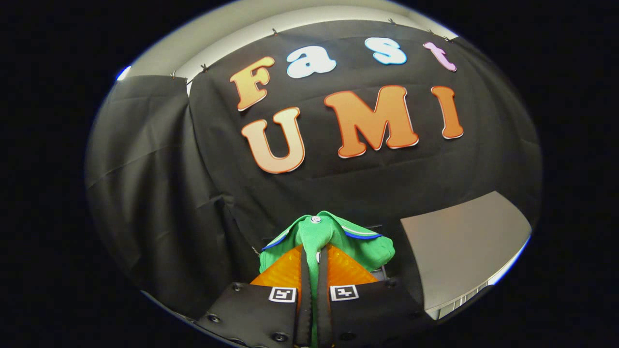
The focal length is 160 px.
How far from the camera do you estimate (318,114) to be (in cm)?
62.2

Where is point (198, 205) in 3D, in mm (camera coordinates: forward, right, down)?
(653, -600, 150)

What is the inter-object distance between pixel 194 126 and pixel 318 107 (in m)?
0.729

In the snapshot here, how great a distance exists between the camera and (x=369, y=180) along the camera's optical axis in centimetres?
66.6

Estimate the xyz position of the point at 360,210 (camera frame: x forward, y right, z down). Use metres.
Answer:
(0.722, 0.222, 0.162)

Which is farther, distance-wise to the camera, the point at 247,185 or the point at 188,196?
the point at 247,185

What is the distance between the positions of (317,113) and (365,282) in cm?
67.6

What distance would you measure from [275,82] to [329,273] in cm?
83.5

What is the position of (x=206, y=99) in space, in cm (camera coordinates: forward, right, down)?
(68.9, -66.6, -57.4)

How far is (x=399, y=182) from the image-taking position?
64.0cm

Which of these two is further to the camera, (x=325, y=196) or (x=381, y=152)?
(x=325, y=196)

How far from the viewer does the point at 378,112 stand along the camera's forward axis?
559mm

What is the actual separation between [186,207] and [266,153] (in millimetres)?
534

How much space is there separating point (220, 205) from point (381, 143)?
0.881 metres

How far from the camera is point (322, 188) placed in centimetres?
72.8

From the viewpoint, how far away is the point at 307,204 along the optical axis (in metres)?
0.776

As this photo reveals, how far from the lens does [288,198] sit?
794mm

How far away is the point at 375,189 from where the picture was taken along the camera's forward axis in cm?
67.4

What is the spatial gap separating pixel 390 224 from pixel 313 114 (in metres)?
0.709

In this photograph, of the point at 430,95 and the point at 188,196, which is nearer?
the point at 430,95

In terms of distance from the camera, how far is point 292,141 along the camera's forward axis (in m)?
0.687
